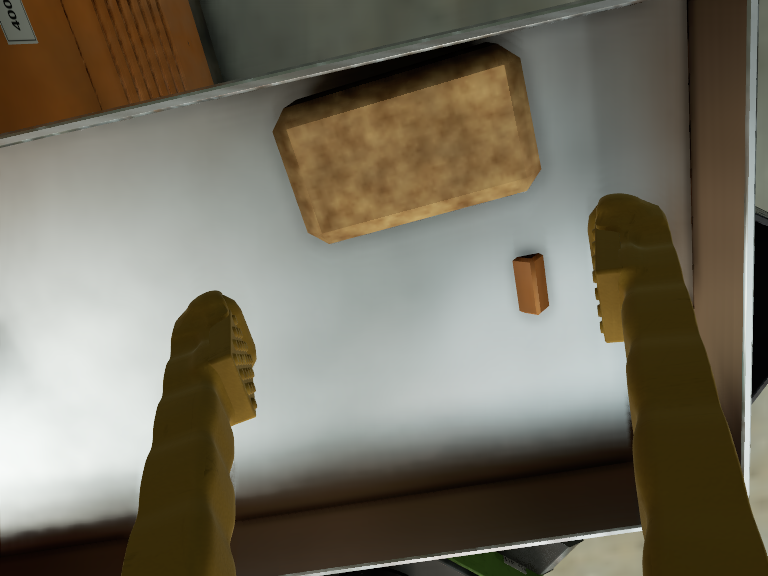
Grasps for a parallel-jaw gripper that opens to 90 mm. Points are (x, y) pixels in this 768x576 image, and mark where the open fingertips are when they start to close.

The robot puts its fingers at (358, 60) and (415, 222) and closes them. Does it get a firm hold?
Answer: Yes

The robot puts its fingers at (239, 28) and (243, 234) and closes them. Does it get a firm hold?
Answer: No

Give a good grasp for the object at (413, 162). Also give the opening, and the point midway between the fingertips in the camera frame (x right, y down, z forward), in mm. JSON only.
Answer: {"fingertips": [[380, 42], [430, 227]], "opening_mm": 79, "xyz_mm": [10, -62, 257]}

